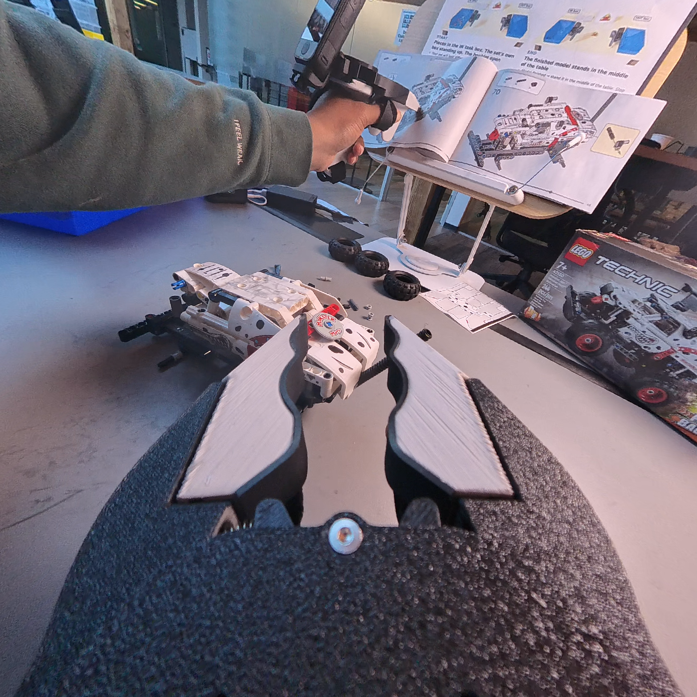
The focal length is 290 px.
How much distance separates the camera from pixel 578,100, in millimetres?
approximately 354 millimetres

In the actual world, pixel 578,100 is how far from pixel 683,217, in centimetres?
approximately 310.6 centimetres

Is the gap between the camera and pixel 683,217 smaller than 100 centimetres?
no

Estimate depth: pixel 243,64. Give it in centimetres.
approximately 455.3 centimetres

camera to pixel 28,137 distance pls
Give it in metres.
approximately 0.192 metres

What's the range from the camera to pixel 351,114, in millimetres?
approximately 348 millimetres

